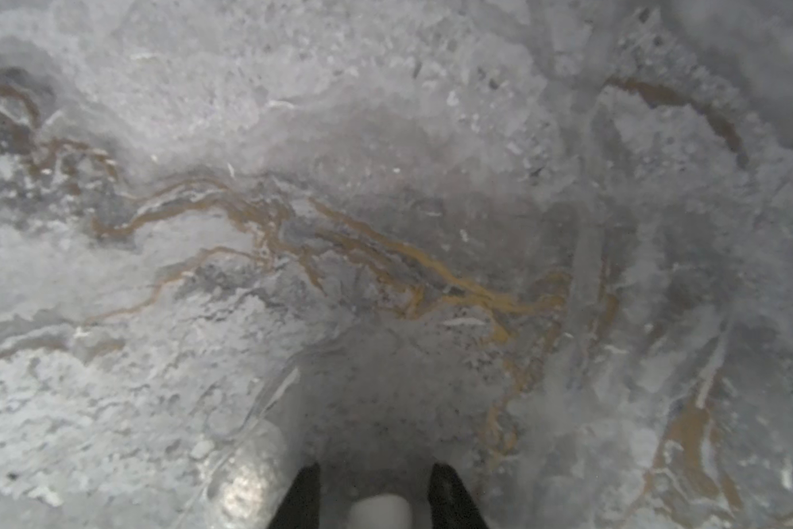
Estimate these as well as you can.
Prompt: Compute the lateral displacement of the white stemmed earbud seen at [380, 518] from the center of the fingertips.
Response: Right by 0.2 cm

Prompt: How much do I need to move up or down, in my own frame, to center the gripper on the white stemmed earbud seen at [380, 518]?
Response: Down by 0.7 cm

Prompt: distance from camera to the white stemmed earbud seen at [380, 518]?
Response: 9.5 cm

